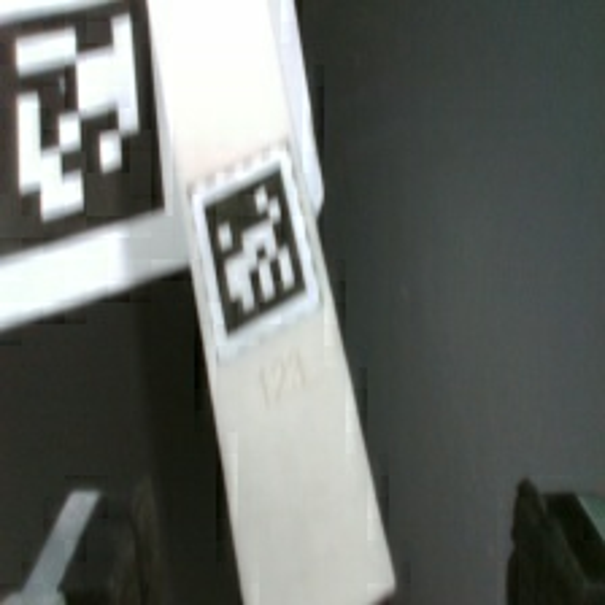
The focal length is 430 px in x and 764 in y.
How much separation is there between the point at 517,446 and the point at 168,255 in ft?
0.364

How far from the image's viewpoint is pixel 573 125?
0.155 meters

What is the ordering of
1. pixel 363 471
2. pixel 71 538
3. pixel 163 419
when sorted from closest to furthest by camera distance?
1. pixel 71 538
2. pixel 363 471
3. pixel 163 419

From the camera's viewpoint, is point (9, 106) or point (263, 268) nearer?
point (263, 268)

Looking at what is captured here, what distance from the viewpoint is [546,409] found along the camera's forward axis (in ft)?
0.434

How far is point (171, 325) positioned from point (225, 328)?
0.038 m

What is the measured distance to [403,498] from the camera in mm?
124

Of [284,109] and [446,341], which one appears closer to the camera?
[284,109]

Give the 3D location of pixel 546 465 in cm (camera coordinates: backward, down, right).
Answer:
(-12.9, 2.8, 7.2)

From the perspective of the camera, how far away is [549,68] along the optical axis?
0.521 ft

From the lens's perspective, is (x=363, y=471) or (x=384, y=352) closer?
(x=363, y=471)

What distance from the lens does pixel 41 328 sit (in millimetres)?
125

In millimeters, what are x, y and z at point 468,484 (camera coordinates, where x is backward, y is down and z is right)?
(-126, 31, 48)

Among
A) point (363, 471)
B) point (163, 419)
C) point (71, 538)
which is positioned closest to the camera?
point (71, 538)

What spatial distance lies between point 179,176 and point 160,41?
24 mm

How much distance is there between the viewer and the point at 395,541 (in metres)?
0.121

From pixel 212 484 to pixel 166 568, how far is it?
1.7 cm

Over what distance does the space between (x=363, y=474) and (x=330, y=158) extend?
7.0 cm

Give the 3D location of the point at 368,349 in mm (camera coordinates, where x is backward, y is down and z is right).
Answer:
(-132, 9, 19)

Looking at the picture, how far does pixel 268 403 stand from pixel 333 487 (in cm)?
1.7

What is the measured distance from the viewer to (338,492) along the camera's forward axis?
9.2 cm

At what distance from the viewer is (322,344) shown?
0.320 feet

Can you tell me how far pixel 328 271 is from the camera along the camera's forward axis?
13.6 centimetres
